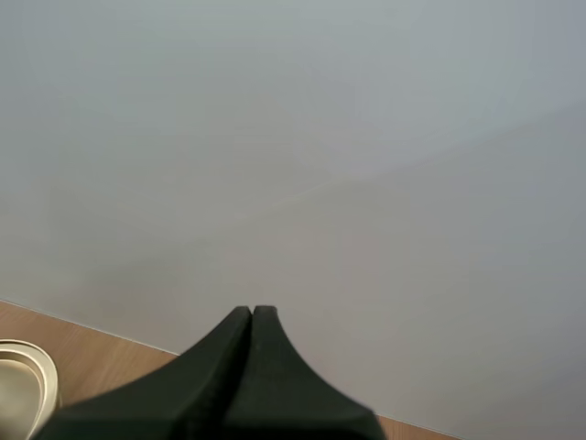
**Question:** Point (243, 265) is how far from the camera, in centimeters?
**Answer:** ~38cm

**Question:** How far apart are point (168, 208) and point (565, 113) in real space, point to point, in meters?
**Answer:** ~0.35m

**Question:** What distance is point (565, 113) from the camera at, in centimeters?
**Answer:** ~25cm

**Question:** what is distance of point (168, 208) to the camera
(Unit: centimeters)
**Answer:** ~36cm

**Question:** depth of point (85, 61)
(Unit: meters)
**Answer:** ~0.30m

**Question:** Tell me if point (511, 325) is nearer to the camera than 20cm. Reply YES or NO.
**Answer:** NO

